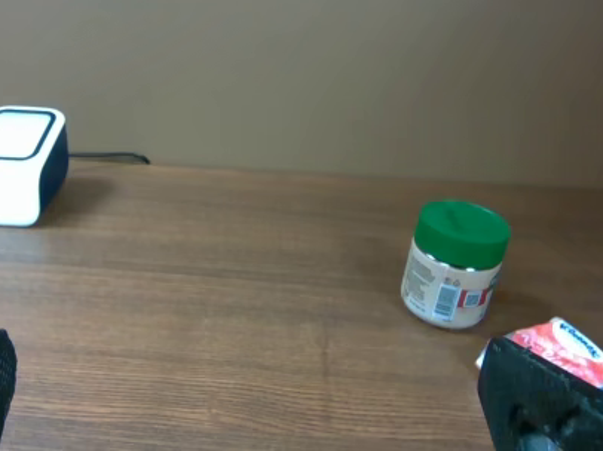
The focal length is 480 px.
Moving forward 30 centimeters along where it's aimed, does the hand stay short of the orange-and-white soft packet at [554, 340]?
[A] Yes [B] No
B
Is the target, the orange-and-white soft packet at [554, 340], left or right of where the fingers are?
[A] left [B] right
B
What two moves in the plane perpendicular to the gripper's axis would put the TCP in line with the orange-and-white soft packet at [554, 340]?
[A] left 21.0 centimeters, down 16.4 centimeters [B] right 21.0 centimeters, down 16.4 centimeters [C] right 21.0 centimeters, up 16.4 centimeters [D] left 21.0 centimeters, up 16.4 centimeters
B
